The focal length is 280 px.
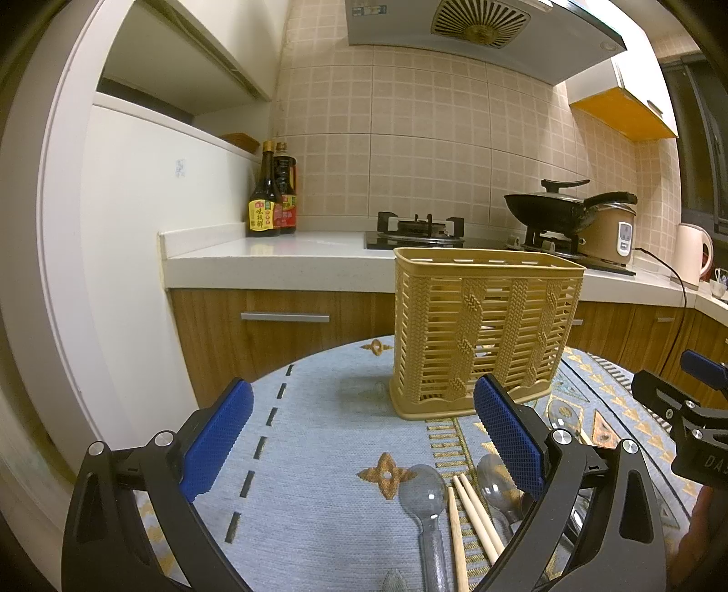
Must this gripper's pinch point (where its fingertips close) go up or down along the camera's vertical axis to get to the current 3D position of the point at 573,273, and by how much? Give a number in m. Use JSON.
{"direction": "up", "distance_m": 0.062}

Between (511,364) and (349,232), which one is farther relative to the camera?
(349,232)

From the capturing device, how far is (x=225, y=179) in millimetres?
592

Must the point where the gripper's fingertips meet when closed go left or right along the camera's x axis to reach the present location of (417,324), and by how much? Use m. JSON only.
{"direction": "right", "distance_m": 0.041}

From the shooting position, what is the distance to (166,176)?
36.2 centimetres

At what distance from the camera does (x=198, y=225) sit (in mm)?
497

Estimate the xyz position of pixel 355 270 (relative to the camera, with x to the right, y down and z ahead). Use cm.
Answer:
(-1.2, -4.4, 39.3)

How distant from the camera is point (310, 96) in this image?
0.800 m

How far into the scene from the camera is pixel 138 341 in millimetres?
326

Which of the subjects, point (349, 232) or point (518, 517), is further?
point (349, 232)

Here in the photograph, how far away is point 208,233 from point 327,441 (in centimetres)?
50.8

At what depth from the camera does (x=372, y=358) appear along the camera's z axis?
35.2cm

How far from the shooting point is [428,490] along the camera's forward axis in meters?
0.167

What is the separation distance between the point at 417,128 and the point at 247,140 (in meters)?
0.576

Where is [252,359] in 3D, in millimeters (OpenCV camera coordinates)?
(-193, 99, 452)

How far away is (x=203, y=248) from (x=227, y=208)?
174 millimetres

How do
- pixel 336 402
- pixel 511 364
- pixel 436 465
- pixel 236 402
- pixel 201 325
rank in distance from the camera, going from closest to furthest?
1. pixel 236 402
2. pixel 436 465
3. pixel 511 364
4. pixel 336 402
5. pixel 201 325

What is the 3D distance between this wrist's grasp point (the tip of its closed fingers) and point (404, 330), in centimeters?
10.8

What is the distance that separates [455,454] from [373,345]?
0.670 feet

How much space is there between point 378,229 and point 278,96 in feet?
2.221

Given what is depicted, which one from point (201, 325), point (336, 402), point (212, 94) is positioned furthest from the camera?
point (212, 94)

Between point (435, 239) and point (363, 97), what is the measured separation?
2.094ft

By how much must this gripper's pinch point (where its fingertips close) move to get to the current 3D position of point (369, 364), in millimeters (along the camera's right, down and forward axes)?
(7, 42, 208)

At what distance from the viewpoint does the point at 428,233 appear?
640mm

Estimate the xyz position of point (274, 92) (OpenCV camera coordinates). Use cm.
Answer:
(-33.1, -77.2, 78.2)

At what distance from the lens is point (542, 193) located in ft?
2.021

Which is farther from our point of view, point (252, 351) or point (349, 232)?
point (349, 232)
